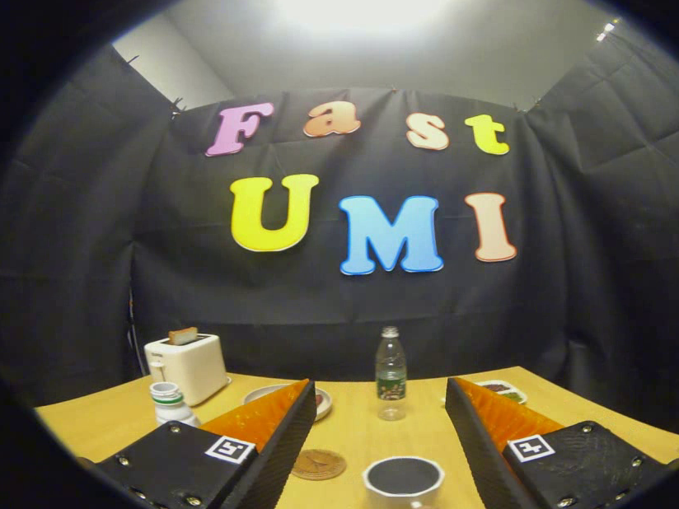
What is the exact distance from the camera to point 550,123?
779 millimetres

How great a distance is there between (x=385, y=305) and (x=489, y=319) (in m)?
0.37

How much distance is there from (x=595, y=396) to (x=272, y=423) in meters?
1.16

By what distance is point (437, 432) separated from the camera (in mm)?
366

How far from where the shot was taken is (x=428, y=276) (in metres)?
0.84

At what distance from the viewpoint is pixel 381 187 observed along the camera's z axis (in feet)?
2.96

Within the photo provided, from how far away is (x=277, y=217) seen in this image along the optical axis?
903 mm

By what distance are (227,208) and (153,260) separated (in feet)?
1.27

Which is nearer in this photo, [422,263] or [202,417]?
[202,417]

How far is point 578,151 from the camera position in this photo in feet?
2.20

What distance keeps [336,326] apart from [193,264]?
1.869 feet

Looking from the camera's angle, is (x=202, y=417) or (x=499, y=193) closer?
(x=202, y=417)

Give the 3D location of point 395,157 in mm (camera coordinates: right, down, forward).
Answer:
(189, -412, 920)

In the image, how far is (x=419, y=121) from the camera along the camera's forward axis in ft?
3.10

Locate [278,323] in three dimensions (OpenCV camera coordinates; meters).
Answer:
(-0.206, 0.250, 0.839)

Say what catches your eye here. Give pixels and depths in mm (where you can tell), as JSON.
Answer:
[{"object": "plate", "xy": [325, 405], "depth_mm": 508}, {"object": "cup", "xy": [402, 487]}, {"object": "small white jar", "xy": [168, 403]}]

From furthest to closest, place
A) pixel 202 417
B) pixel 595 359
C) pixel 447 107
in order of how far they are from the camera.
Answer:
pixel 447 107, pixel 595 359, pixel 202 417

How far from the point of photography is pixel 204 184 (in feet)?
3.05
